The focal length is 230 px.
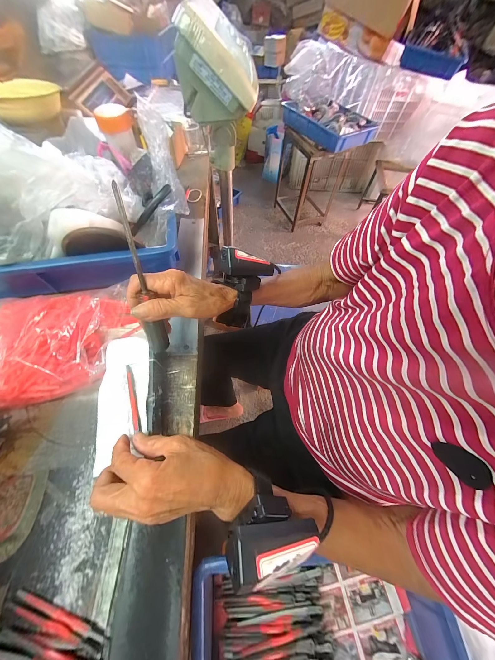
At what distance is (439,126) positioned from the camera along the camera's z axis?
1.205 meters

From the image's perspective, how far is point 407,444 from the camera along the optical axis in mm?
204

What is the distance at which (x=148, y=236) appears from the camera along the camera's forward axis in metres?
0.449

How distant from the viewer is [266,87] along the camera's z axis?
2.002 m

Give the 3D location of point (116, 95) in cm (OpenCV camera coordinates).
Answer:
(-48.0, -86.2, 82.7)

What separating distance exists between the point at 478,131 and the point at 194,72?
45.9 cm

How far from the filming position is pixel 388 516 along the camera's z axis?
0.771ft

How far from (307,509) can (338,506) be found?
45 mm

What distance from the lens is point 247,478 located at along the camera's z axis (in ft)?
0.682

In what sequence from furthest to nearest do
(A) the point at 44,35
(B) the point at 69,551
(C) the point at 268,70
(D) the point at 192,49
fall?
(C) the point at 268,70 > (A) the point at 44,35 > (D) the point at 192,49 > (B) the point at 69,551

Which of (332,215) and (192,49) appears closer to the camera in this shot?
(192,49)

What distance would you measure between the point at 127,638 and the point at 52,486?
0.164m

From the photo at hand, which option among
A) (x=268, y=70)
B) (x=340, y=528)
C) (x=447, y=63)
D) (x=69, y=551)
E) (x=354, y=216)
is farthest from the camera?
(x=268, y=70)

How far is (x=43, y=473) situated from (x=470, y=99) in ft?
7.431

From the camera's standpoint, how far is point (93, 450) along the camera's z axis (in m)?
0.281

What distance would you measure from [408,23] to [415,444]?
213.7cm

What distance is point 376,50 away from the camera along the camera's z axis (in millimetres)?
1195

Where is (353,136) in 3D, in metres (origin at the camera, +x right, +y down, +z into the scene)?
(0.482, -0.885, 1.028)

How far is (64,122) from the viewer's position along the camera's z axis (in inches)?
24.52

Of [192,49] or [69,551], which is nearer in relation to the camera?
[69,551]

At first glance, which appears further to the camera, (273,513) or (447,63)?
(447,63)

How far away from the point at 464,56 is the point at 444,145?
64.39 inches

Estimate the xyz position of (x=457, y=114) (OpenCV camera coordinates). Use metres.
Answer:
(1.091, -1.121, 1.173)
